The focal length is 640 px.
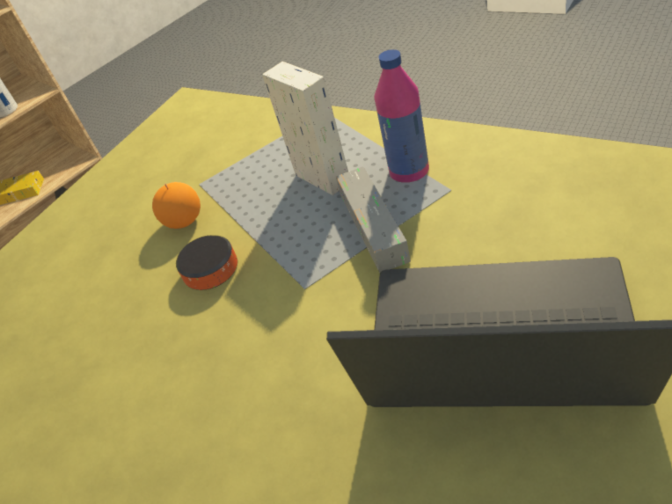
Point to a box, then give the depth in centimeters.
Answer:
[307,124], 91.9 centimeters

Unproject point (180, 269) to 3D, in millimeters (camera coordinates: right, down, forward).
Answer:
(-221, 25, 906)

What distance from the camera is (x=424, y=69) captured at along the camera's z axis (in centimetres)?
276.7

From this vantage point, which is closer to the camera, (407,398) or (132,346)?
(407,398)

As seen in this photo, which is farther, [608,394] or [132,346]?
[132,346]

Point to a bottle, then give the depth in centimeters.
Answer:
[400,120], 90.5 centimeters

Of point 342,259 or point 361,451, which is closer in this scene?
point 361,451

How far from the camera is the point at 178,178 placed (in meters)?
1.130

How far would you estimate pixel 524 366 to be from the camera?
0.585 m

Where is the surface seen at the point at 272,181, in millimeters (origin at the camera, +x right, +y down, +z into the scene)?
(-107, -118, 1062)

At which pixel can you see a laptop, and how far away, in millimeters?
(510, 351), 558 millimeters

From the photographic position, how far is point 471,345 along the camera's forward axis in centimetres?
55.3

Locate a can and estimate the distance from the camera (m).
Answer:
[207, 262], 0.904 m

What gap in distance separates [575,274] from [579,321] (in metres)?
0.073

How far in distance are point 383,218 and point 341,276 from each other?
99 mm

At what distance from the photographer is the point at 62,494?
2.396ft

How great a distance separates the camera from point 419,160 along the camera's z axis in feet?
3.153

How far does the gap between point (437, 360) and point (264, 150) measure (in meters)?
0.650

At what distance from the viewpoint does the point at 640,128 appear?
2.186 meters

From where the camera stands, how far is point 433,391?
2.173 feet

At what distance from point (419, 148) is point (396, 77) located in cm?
11.9
